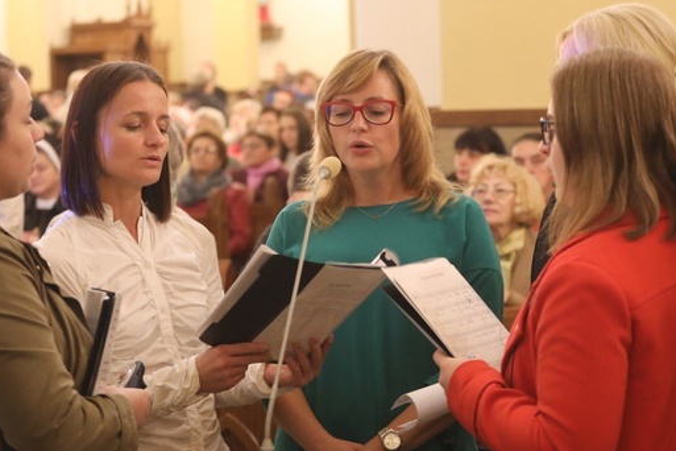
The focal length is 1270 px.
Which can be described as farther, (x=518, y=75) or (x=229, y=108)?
(x=229, y=108)

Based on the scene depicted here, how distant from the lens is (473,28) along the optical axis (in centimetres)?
689

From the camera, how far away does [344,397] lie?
2746 mm

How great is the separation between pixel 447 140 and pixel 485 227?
168 inches

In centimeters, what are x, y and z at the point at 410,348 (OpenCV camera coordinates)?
(16, 26, 273)

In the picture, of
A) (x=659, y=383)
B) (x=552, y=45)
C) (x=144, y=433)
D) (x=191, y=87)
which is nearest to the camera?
(x=659, y=383)

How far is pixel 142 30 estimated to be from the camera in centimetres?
2006

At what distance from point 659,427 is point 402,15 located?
5.24 m

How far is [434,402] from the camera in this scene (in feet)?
8.19

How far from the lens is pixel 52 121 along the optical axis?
959 cm

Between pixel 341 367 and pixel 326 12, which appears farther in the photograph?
pixel 326 12

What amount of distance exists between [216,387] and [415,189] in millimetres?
669

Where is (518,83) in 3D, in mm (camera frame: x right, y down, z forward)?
(984, -772, 6908)

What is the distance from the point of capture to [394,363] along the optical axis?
272 cm

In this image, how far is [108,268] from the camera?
2.61 meters

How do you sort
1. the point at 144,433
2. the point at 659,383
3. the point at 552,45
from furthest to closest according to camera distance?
1. the point at 552,45
2. the point at 144,433
3. the point at 659,383

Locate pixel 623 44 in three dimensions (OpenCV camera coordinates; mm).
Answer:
(587, -372, 2597)

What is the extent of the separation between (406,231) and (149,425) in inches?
26.8

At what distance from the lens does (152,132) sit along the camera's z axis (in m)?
2.68

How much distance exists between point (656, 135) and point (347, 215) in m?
0.91

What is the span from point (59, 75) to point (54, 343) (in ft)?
59.4

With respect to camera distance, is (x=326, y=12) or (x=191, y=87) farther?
(x=326, y=12)

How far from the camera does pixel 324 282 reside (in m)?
2.34
